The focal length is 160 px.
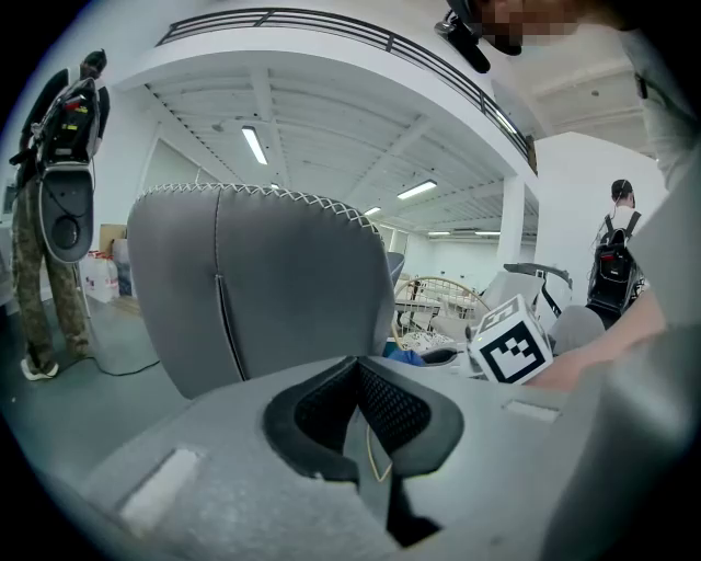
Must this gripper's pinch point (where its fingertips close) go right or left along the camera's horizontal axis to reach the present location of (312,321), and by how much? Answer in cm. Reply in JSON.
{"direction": "left", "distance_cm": 4.8}

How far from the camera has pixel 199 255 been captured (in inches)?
4.62

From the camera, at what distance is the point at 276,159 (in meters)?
3.063

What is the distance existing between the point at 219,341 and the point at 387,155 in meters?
3.029

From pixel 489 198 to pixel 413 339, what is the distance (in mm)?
3990

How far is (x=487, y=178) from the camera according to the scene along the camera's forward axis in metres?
2.157

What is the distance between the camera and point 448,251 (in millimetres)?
5151

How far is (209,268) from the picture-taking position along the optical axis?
12.3cm

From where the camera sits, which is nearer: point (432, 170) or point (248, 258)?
point (248, 258)

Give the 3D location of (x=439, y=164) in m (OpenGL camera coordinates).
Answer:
(1.480, 1.952, -2.330)

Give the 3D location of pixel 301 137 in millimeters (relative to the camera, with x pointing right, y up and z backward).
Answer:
(-885, 2425, -2272)

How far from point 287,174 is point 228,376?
490.9 centimetres

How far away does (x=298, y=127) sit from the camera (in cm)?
185.7

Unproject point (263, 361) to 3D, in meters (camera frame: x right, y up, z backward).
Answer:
(-0.107, -0.099, -0.172)

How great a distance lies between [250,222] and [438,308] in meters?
1.643

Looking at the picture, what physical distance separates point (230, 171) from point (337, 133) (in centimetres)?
396.9

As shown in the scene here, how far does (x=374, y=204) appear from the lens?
15.940ft

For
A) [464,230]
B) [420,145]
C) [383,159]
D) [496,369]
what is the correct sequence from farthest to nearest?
[464,230], [383,159], [420,145], [496,369]

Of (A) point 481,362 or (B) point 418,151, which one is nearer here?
(A) point 481,362

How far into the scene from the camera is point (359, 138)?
2.140m

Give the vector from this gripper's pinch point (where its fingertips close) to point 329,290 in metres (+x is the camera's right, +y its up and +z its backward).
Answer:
(-0.030, 0.042, -0.041)

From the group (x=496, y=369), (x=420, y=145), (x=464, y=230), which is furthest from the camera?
(x=464, y=230)

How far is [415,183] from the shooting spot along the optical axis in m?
3.204

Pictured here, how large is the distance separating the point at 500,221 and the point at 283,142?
5558mm

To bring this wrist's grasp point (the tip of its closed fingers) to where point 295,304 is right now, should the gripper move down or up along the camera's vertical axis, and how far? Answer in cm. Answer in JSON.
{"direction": "up", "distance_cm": 3.0}

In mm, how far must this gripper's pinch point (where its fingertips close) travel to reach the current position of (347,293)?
62

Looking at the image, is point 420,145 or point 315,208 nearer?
point 315,208
